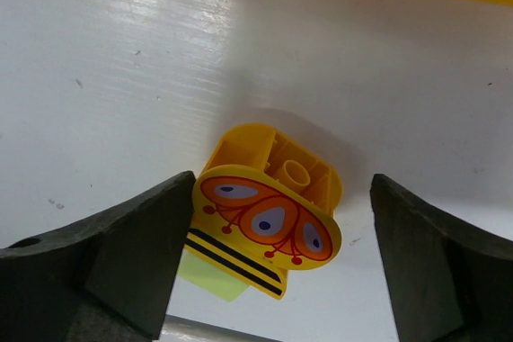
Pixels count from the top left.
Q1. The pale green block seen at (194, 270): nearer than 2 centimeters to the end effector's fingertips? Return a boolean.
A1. false

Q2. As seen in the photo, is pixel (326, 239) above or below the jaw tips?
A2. below

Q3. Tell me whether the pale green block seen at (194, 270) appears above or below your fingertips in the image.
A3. below

